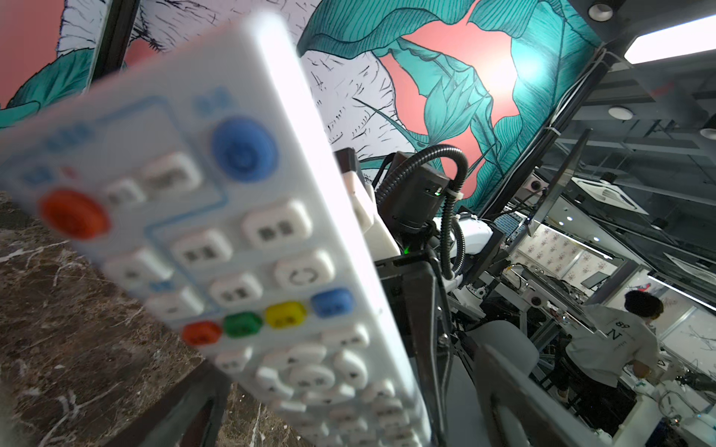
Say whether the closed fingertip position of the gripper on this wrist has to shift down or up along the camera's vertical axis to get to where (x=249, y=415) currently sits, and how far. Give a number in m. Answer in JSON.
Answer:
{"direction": "down", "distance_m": 0.241}

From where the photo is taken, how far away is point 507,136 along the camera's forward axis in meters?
0.69

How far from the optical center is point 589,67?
0.64 m

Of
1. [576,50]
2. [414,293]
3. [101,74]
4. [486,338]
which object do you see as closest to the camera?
[414,293]

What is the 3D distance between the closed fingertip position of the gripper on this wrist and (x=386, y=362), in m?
0.03

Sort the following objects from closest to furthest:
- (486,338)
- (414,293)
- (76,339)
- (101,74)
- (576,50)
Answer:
1. (414,293)
2. (76,339)
3. (101,74)
4. (576,50)
5. (486,338)

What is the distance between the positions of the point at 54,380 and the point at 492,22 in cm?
97.9

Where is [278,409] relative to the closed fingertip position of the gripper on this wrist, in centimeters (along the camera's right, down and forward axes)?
(-2.1, 0.5, -1.7)

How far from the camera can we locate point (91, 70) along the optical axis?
22.30 inches

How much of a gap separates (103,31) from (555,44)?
1053mm

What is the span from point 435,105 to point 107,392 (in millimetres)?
790

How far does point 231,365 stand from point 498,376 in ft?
0.27

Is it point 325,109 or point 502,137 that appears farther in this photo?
point 502,137

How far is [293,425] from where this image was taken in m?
0.09

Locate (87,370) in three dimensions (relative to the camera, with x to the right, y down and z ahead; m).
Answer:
(-0.345, 0.191, 0.330)

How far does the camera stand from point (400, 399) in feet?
0.26

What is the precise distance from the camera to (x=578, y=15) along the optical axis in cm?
60.4

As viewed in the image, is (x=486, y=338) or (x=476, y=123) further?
(x=486, y=338)

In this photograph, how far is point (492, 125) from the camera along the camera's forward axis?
681 mm

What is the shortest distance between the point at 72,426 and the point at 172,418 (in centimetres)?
38.8

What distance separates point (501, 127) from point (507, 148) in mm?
62

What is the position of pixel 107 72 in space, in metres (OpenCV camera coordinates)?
(-0.563, -0.310, 0.581)

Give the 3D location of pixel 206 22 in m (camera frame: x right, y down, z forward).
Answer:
(-0.331, -0.417, 0.578)

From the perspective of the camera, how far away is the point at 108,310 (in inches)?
15.77

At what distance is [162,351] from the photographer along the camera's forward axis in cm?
39.7

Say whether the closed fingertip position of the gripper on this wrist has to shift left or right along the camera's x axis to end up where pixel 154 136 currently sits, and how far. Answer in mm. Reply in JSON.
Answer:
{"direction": "left", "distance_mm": 25}

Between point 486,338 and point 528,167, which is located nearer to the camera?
point 528,167
